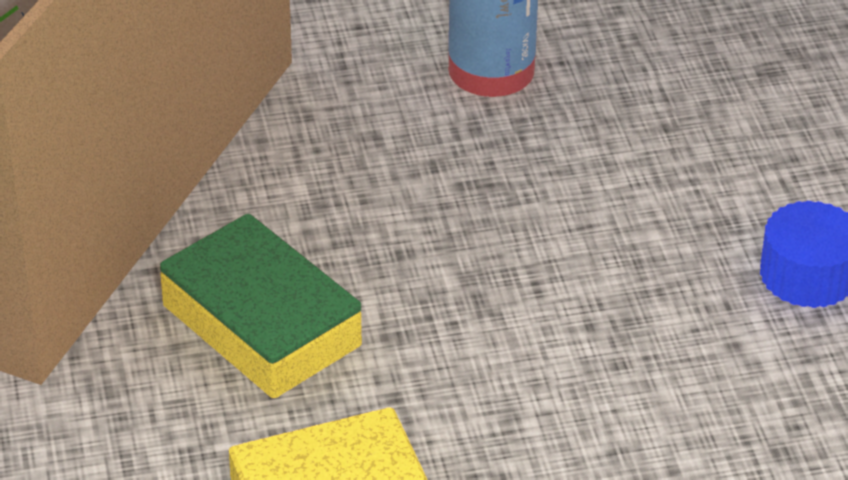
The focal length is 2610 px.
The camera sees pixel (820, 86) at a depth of 157cm.
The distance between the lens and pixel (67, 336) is 140cm.
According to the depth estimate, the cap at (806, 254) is 142cm from the camera.
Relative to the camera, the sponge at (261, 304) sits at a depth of 138cm.
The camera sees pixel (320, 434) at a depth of 132cm.
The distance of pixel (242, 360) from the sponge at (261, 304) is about 3cm.
